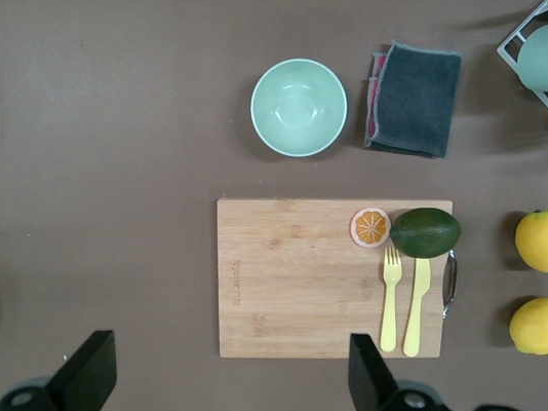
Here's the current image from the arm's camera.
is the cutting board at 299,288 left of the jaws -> no
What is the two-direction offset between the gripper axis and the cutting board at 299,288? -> right by 6.8 cm / down by 11.8 cm
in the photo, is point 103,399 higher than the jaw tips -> no
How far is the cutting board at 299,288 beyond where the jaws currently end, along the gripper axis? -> 40.1 cm
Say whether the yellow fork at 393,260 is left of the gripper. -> no
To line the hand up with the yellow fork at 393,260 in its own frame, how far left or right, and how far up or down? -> right by 20.0 cm / down by 7.4 cm
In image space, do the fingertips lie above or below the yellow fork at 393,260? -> below
